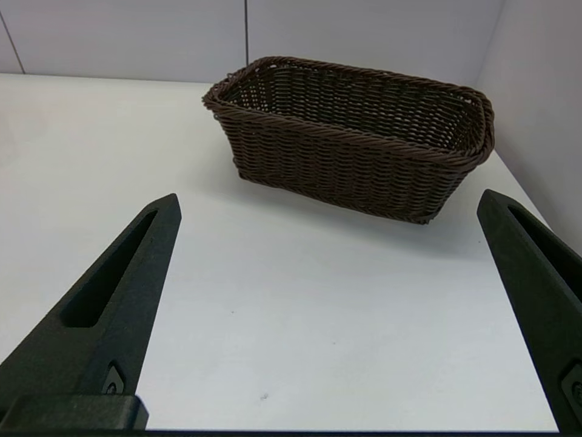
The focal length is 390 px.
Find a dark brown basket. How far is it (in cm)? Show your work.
Location: (349, 137)
Edges: (206, 108), (482, 163)
Apparent size = sqrt((482 - 206)**2 + (163 - 108)**2) = 281 px
Real size ~ 26.2 cm
Distance = focal length * real size / apparent size = 390 * 26.2 / 281 = 36.4 cm
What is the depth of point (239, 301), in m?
0.326
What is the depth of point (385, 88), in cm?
48.9
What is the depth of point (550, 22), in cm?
48.2
